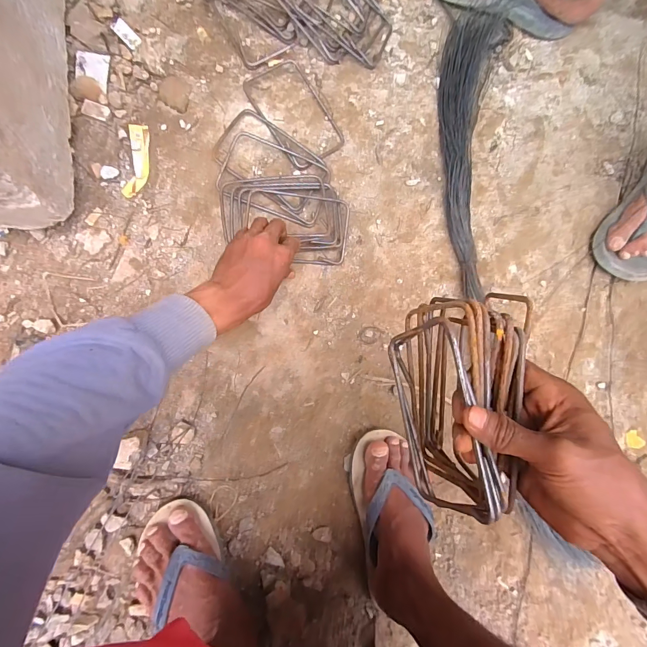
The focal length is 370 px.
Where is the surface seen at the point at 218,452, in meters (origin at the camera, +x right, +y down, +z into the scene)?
(-0.145, 0.179, 0.507)

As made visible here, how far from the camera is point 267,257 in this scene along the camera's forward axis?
40.4 centimetres

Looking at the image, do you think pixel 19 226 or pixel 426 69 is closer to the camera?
pixel 19 226

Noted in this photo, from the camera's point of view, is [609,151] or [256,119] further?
[609,151]

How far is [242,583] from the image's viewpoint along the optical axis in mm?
503

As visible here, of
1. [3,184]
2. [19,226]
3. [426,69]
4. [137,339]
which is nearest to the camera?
[137,339]

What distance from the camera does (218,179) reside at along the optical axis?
20.30 inches

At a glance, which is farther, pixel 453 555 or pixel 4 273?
pixel 453 555

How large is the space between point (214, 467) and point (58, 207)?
1.273 ft

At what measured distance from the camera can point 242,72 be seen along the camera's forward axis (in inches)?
21.94

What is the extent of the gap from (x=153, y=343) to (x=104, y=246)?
11.39 inches

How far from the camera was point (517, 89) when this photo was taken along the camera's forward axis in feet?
2.008

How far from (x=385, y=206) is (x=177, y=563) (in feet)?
1.850

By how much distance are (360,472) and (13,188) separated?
525 millimetres

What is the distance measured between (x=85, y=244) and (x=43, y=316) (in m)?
0.113

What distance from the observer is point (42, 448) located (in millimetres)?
233

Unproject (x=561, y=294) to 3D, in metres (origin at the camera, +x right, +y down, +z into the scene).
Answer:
(0.388, -0.048, 0.597)

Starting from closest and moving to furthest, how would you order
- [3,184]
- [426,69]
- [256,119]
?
[3,184], [256,119], [426,69]

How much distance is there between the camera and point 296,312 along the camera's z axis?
1.739 ft

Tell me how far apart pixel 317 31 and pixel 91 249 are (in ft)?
1.542

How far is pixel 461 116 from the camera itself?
1.847 ft

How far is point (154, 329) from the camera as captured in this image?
31.4 cm

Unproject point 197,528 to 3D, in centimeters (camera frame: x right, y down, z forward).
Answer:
(-16.4, 26.5, 47.5)
